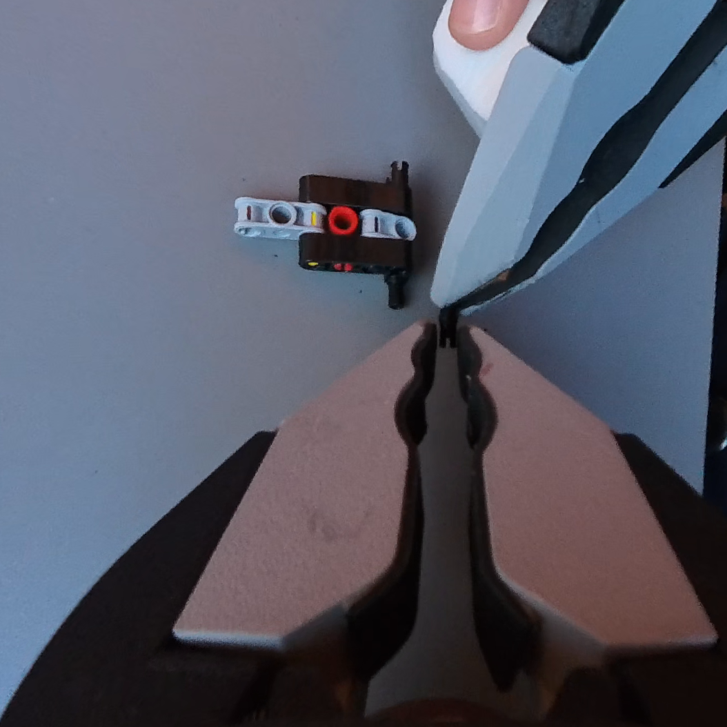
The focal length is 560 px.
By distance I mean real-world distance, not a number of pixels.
range point (221, 66) to point (712, 200):
202 mm
farthest of point (194, 310) and point (623, 285):
point (623, 285)
point (221, 66) distance from lens:
163 mm
point (712, 200) camera depth:
226 mm
point (393, 188) distance from lens:
159 mm
depth at point (617, 534):
71 mm
depth to point (282, 42):
171 mm
